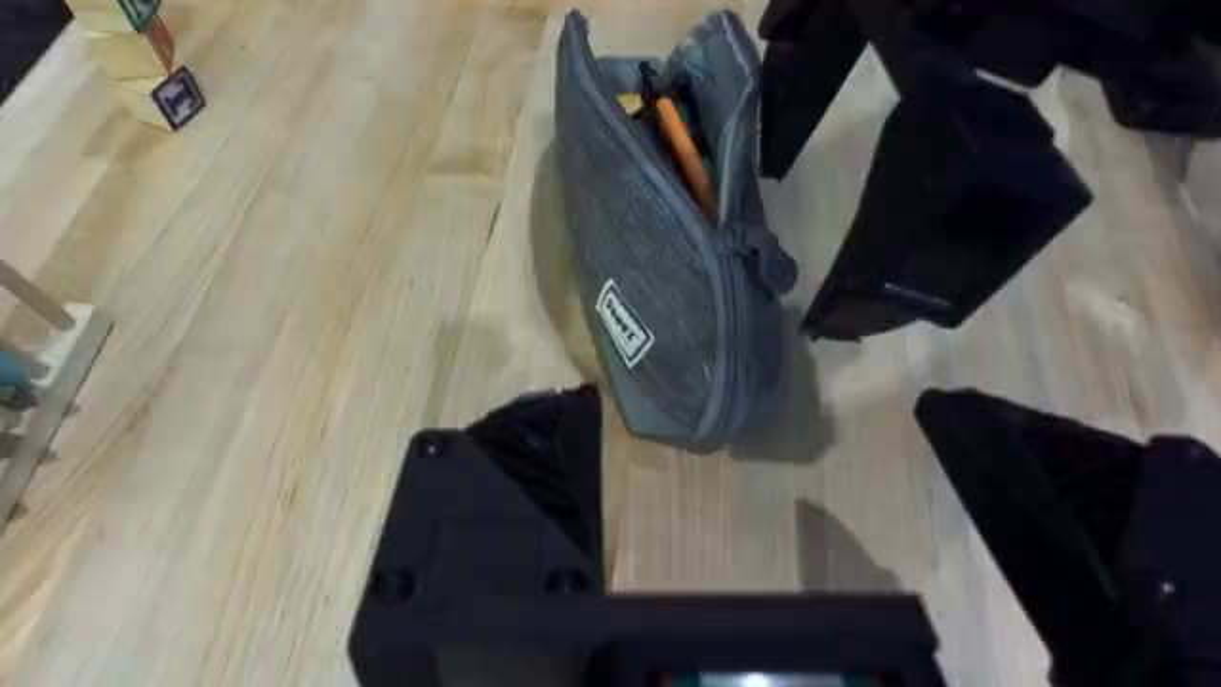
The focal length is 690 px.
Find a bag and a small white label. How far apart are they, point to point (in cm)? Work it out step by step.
Bag: at (683, 279), depth ≈ 28.1 cm
Small white label: at (630, 333), depth ≈ 30.9 cm
Offset in the image plane ≈ 2.9 cm
Depth offset = 30.9 - 28.1 = 2.8 cm
Total distance = √(offset in the image plane² + depth offset²) = √(2.9² + 2.8²) = 4.0 cm
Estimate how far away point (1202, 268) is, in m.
0.393
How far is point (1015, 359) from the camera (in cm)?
35.8
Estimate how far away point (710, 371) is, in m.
0.279
